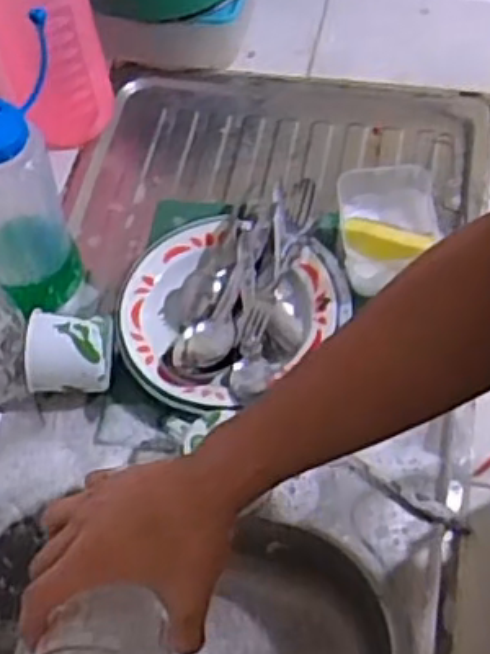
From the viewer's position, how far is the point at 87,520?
56.8cm

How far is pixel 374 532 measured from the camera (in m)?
0.77

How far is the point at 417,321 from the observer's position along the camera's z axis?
503 mm

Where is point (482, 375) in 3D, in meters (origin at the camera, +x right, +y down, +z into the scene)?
(0.134, 0.027, 0.524)

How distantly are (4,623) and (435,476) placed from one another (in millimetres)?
398

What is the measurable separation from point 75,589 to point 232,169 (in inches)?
21.55

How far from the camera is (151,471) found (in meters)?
0.56

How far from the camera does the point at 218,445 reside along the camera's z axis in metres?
0.55

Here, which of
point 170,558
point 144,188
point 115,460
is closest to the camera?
point 170,558

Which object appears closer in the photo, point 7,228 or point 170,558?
point 170,558

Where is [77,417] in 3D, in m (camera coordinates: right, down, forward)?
(-0.151, 0.081, 0.828)

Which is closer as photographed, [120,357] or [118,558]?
[118,558]

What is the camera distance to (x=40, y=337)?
80.3 cm

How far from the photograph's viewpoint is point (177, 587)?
1.805ft

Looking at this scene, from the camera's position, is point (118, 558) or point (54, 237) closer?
point (118, 558)

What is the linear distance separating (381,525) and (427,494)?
46mm

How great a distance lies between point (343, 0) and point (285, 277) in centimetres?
42.9

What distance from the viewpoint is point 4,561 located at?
80.2 centimetres

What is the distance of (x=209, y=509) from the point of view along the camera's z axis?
1.762ft

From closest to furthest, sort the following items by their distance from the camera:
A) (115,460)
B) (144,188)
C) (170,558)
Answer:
(170,558)
(115,460)
(144,188)

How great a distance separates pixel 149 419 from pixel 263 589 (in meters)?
0.19

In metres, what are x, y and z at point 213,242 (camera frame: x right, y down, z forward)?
(-0.031, -0.082, 0.880)

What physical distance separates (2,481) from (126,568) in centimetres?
27.8
